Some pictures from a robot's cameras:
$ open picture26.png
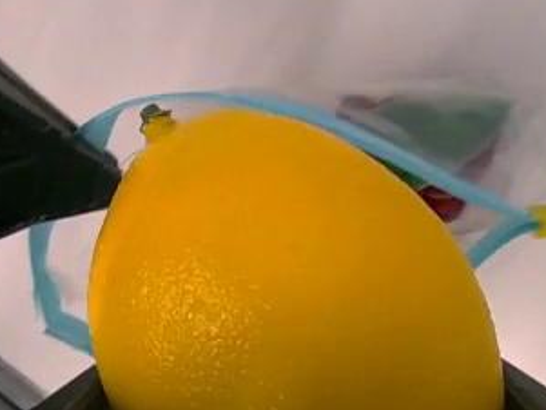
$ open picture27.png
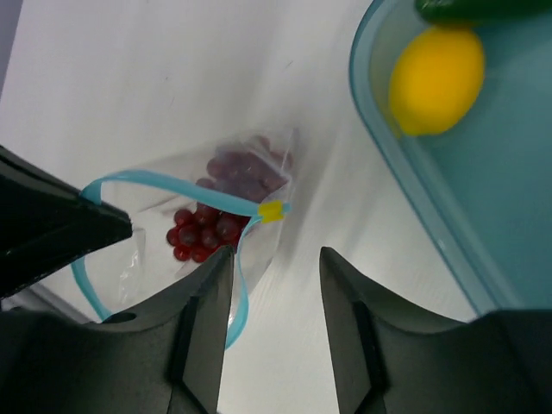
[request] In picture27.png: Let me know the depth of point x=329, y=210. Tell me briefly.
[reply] About 33.8 centimeters from the camera.
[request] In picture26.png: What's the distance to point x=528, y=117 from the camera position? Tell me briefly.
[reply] Roughly 35.6 centimeters.
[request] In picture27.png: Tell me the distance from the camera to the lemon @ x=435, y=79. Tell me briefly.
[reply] I'd estimate 24.7 centimeters.
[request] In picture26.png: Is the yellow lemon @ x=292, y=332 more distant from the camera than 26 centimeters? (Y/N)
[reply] N.
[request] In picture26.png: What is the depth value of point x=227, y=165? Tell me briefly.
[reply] Approximately 11.6 centimeters.
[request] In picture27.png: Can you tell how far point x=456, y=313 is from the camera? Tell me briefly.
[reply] Its depth is about 29.7 centimeters.
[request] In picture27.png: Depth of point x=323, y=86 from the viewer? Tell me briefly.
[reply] 34.0 centimeters.
